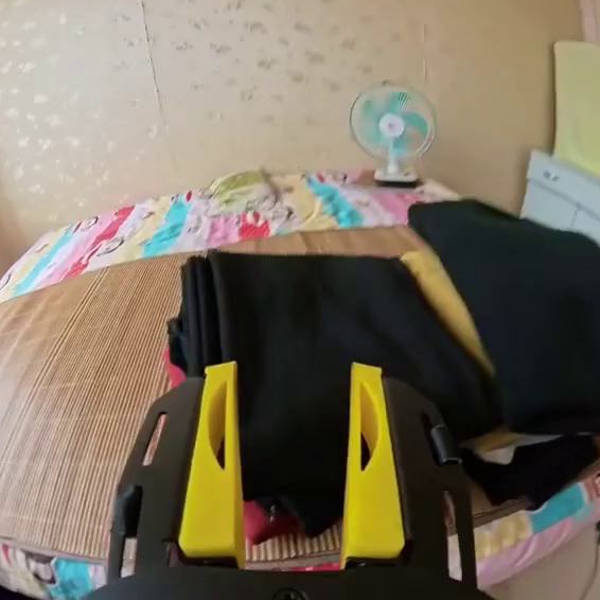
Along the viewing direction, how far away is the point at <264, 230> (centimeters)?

The distance from the camera to the point at <264, 230> is 93.2 cm.

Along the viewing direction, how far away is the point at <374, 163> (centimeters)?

The distance from the camera to the point at <374, 163> is 144.0 cm.

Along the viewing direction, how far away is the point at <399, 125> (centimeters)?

The distance from the camera to the point at <399, 125> is 111.4 cm.

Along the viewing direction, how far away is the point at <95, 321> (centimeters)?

The distance from the camera to the point at <95, 321> is 61.0 cm.

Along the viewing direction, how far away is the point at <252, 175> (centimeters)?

The distance from the camera to the point at <252, 175> is 127.8 cm.

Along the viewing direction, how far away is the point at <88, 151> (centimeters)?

The distance from the camera to the point at <88, 151> is 123.5 cm.

